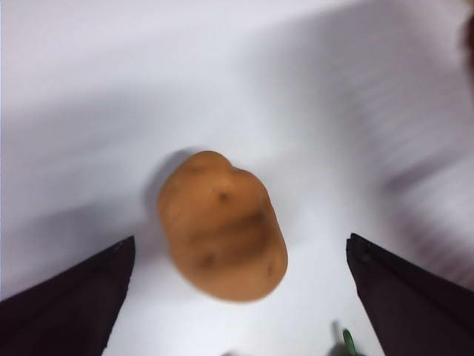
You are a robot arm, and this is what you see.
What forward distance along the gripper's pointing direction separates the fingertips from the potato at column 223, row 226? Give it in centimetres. 5.4
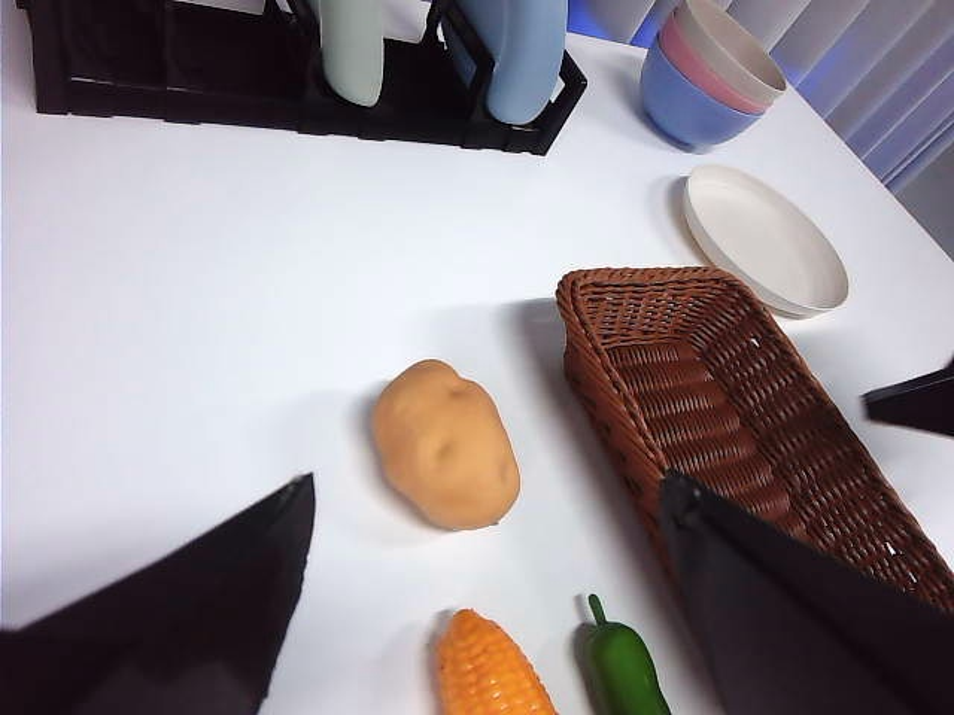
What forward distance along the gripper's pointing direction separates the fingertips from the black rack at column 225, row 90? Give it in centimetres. 39.4
